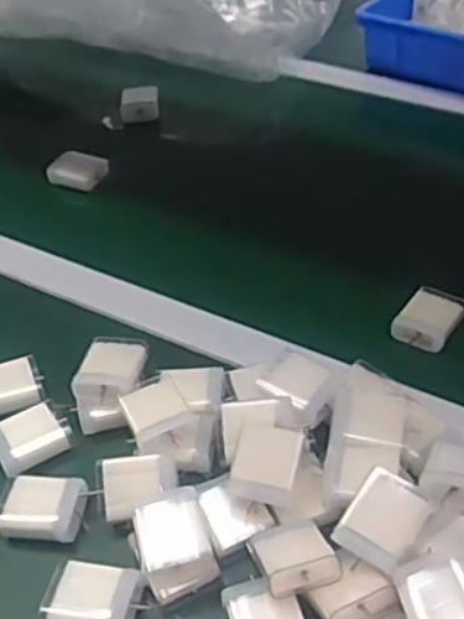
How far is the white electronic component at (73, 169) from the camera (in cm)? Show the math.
Endpoints: (48, 165), (105, 179)
Physical size ~ 5.8 cm
Apparent size = sqrt((105 - 48)**2 + (179 - 165)**2) = 59 px
Focal length ~ 770 px
Distance from the camera = focal length * physical size / apparent size = 770 * 5.8 / 59 = 75.7 cm
